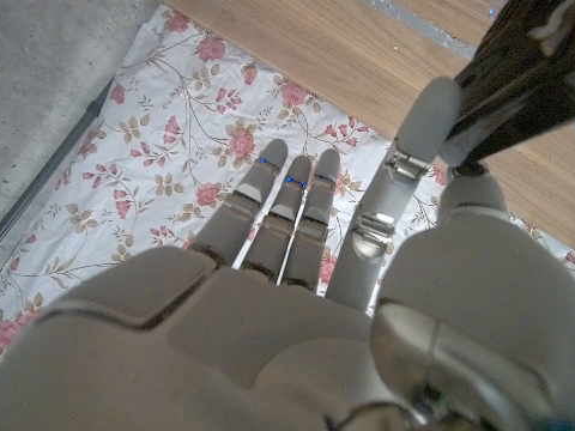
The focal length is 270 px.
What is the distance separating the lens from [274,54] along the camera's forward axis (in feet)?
1.785

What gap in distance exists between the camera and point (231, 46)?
625mm

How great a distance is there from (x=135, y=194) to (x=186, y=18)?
14.69 inches

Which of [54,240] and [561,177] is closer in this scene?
[561,177]

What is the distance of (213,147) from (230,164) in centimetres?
5.1

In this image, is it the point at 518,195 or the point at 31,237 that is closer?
the point at 518,195

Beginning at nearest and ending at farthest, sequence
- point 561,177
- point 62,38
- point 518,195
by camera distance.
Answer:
point 561,177, point 518,195, point 62,38

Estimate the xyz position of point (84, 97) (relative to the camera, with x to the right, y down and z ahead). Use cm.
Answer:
(-44.5, -24.2, 66.8)

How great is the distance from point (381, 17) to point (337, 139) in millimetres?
254

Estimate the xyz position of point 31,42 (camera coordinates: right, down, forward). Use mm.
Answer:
(-451, -285, 553)

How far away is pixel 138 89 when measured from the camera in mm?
627

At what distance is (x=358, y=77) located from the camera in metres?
0.452

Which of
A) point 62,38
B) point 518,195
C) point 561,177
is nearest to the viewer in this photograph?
point 561,177

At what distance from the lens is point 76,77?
642 millimetres

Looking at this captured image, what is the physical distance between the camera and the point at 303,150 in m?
0.583

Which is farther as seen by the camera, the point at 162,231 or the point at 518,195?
the point at 162,231

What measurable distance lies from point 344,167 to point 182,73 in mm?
400

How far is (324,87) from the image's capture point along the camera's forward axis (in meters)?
0.541

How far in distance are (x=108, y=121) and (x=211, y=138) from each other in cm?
21.2

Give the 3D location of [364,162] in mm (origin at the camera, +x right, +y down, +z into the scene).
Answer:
(170, -107, 563)

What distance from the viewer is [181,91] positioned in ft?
2.048

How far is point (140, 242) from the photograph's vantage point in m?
0.599

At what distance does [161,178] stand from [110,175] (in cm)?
10.0
